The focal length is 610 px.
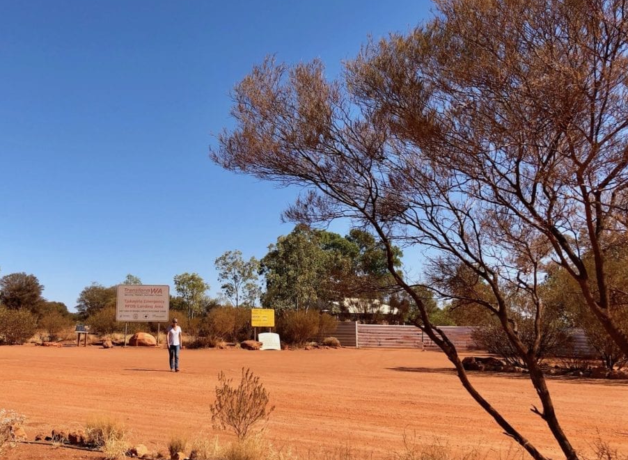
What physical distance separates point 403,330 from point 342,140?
47034 mm

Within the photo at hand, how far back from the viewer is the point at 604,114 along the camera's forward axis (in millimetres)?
5411

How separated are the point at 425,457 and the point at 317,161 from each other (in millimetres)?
3607

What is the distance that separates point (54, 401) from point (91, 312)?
221 ft

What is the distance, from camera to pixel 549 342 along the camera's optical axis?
87.7ft

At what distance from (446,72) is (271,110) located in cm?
238

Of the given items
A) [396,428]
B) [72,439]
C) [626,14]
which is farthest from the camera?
[396,428]

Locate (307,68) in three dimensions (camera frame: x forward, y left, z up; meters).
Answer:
(7.59, 0.08, 2.02)

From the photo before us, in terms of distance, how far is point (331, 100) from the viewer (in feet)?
24.4

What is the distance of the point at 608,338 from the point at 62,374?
811 inches

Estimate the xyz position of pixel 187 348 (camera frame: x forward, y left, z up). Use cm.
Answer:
(4325, 900, -842)

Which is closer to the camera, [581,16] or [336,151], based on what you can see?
[581,16]

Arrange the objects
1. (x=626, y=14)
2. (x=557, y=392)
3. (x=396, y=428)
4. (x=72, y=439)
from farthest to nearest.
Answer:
1. (x=557, y=392)
2. (x=396, y=428)
3. (x=72, y=439)
4. (x=626, y=14)

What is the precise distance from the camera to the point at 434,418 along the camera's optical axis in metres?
13.2

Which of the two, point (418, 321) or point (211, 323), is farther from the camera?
point (211, 323)

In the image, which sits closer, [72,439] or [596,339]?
[72,439]

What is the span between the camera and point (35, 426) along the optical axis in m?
11.0

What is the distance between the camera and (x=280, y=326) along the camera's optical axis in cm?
5044

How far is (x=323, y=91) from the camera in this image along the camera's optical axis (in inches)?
292

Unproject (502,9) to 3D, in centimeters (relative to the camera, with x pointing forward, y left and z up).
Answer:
(557, -172, 202)

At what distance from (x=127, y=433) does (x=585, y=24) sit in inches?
342

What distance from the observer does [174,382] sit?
19.5 meters

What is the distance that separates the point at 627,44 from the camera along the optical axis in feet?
17.4
